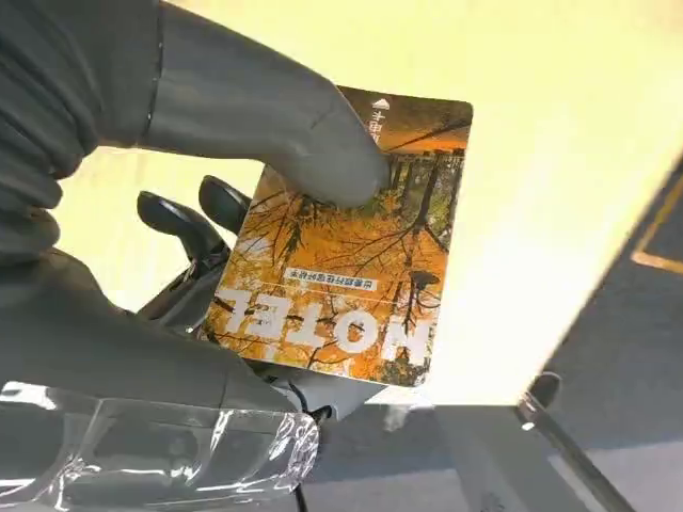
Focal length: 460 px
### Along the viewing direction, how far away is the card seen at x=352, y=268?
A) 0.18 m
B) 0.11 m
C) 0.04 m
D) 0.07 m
B) 0.11 m

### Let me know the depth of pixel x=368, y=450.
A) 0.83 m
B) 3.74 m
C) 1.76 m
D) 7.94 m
C) 1.76 m

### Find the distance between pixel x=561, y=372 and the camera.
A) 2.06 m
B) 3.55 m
A) 2.06 m

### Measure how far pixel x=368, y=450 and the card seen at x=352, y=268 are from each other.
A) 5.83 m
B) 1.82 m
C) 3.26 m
B) 1.82 m

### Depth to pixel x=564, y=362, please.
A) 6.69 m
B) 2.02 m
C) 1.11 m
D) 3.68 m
B) 2.02 m

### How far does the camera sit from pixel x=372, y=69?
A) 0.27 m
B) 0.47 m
A) 0.27 m

